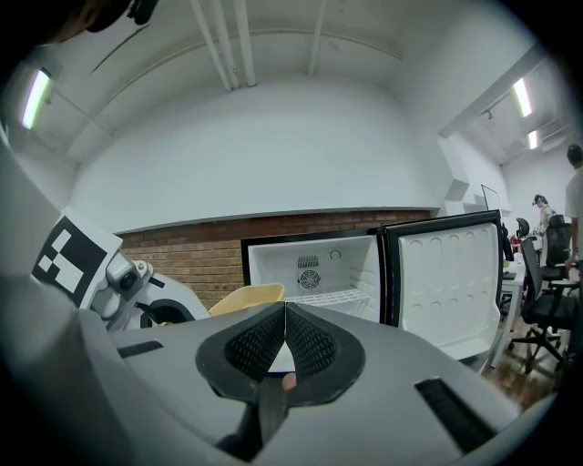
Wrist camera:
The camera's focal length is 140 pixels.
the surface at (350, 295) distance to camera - 43.3 centimetres.
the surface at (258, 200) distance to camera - 79.7 centimetres.
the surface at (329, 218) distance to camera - 94.0 centimetres.
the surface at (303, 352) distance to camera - 7.5 centimetres.
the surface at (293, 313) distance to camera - 9.5 centimetres.
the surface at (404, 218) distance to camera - 97.1 centimetres.
